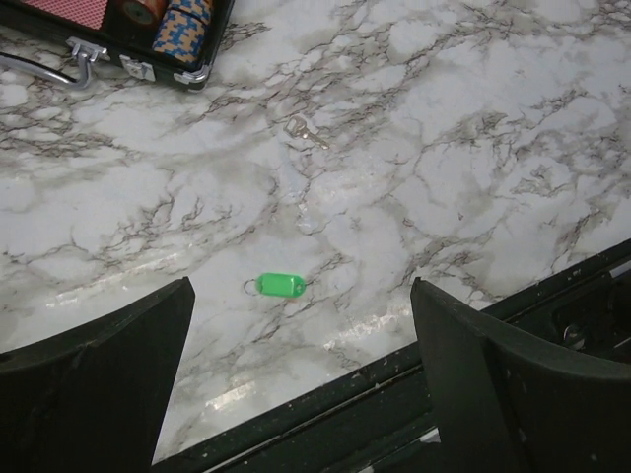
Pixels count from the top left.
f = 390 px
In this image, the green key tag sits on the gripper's left.
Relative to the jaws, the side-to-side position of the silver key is 0.6 in left.
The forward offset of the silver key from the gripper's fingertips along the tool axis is 10.9 in.
